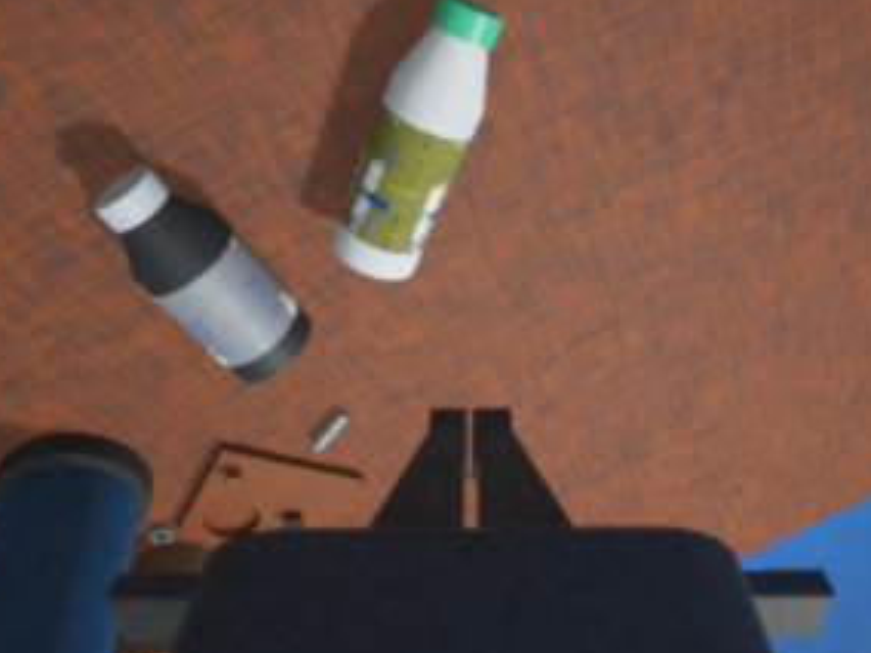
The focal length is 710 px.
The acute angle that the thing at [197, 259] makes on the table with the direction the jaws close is 64°.
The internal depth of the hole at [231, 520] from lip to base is 0.008 m.
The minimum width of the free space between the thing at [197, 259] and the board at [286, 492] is 0.084 m.
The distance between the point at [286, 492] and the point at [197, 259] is 0.216 m.
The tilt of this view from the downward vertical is 39°.
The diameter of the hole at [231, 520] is 0.038 m.
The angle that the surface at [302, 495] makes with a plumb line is 89°.
